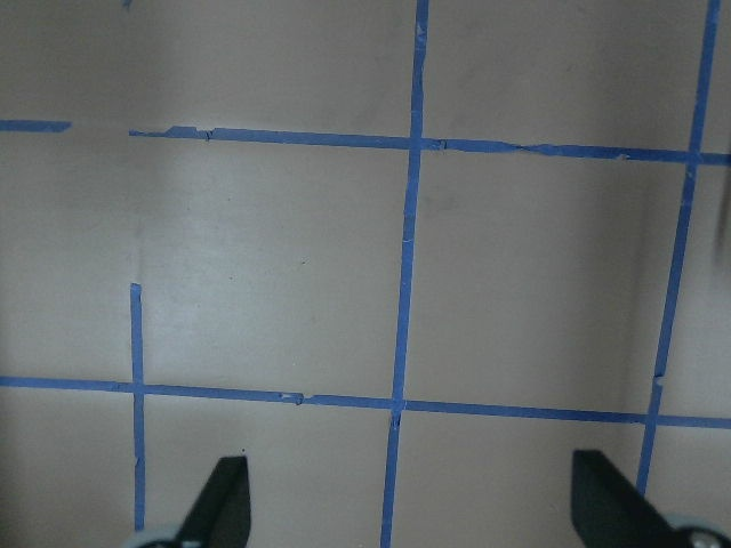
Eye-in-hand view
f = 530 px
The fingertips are 326 mm off the table.
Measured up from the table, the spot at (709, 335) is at 0 mm.
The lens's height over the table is 474 mm.
